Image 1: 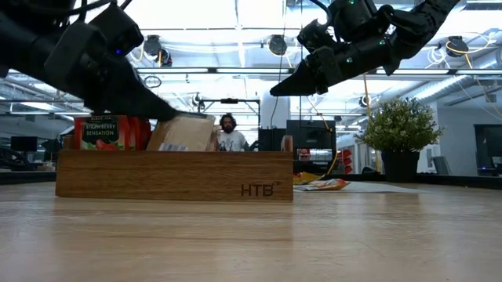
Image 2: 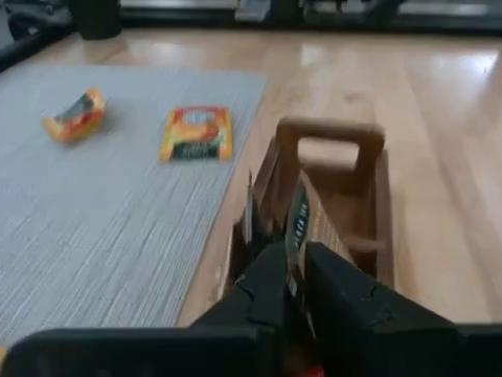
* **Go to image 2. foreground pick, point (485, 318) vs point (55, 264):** point (485, 318)
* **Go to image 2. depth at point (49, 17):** 55.5 centimetres
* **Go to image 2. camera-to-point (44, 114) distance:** 37.6 centimetres
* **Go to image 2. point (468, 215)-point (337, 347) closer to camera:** point (337, 347)
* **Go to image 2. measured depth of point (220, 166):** 29.5 centimetres
